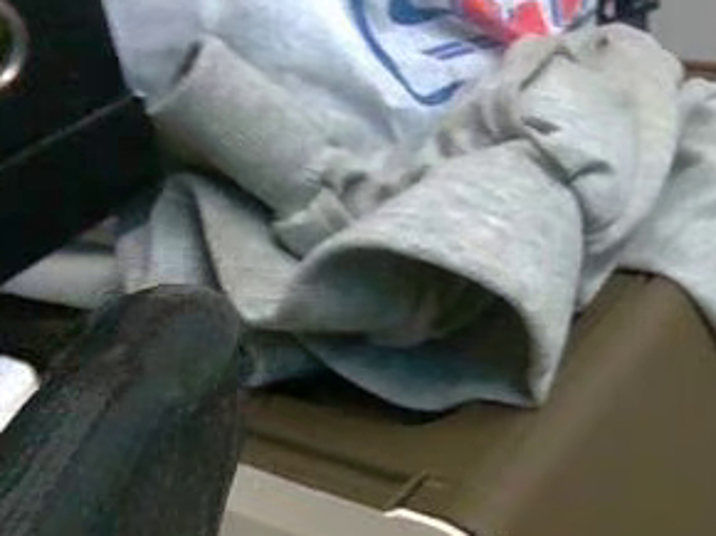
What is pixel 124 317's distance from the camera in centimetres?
9.0

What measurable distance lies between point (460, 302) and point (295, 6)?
0.147m

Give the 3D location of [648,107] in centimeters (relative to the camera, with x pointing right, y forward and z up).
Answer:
(10.3, 34.8, 5.7)

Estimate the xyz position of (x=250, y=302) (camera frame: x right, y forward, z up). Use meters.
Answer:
(-0.030, 0.299, -0.010)

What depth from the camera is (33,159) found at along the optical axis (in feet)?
0.949

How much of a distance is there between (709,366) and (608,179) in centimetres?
9.1

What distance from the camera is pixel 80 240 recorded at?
31.6cm

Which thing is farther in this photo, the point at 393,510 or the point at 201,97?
the point at 201,97

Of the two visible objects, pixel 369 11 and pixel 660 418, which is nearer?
pixel 660 418

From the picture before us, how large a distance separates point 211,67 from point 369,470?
0.133 metres

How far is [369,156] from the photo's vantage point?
325mm

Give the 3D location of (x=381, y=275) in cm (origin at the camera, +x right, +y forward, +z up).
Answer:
(0.7, 26.5, -0.2)

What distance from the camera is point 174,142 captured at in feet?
1.053

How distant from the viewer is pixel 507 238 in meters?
0.258

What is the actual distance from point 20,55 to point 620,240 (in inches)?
6.84

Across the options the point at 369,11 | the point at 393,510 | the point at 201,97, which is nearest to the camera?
the point at 393,510

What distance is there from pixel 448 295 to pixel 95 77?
0.394 feet

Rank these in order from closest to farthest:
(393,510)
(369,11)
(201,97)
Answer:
1. (393,510)
2. (201,97)
3. (369,11)

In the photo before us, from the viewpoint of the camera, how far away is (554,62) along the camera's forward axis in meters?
0.308

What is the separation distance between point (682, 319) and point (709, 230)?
0.139ft

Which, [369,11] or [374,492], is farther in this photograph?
[369,11]

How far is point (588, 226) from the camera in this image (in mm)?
285

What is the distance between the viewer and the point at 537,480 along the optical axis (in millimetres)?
265
